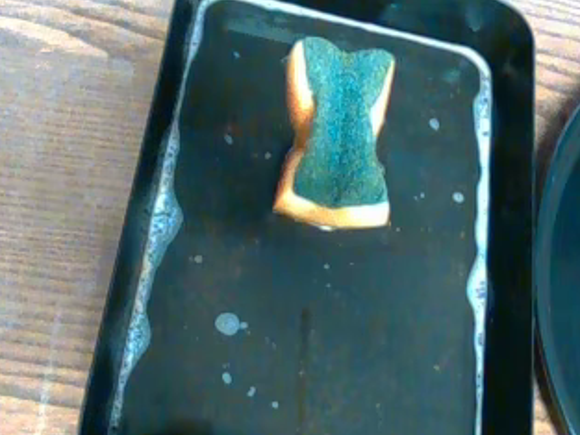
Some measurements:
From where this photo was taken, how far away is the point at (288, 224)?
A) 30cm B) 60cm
A) 30cm
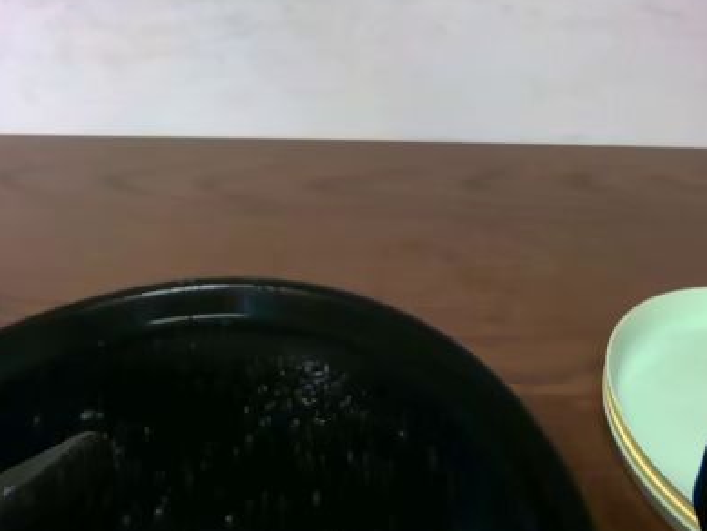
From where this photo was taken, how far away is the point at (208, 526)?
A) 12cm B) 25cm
B) 25cm
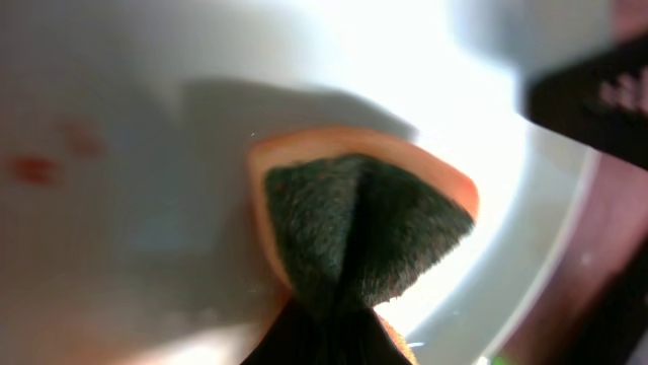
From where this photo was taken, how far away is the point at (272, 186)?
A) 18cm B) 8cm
B) 8cm
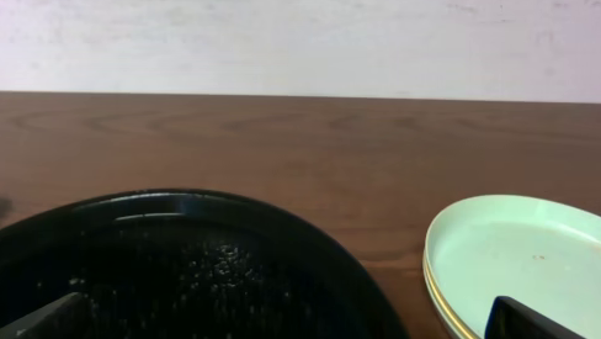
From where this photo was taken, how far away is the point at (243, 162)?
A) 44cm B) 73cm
A) 44cm
